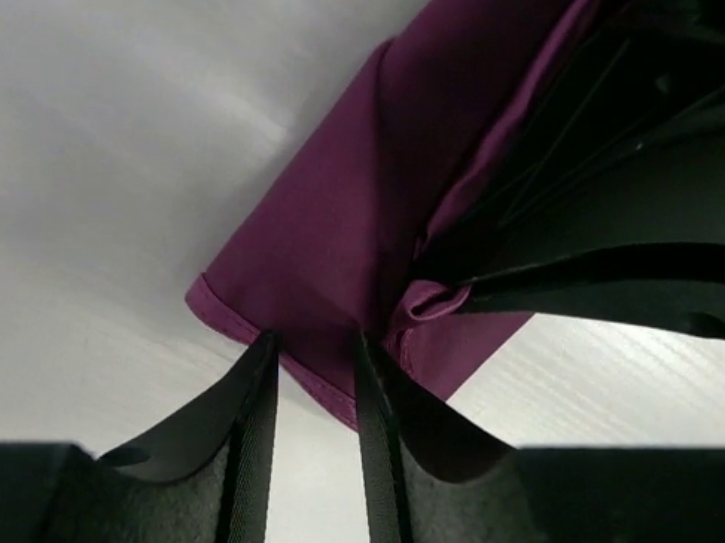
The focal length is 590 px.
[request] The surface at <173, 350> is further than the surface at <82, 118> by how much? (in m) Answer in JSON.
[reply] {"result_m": 0.027}
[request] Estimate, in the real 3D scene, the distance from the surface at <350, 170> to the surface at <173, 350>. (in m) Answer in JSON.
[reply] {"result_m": 0.074}
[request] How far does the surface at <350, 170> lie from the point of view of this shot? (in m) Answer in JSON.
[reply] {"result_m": 0.154}
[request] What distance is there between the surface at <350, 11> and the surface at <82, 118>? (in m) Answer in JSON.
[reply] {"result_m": 0.074}
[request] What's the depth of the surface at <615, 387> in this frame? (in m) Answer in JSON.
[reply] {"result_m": 0.222}
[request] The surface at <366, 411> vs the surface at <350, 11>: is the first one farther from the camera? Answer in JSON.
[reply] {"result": false}
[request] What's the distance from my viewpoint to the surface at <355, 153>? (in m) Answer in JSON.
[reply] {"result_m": 0.154}
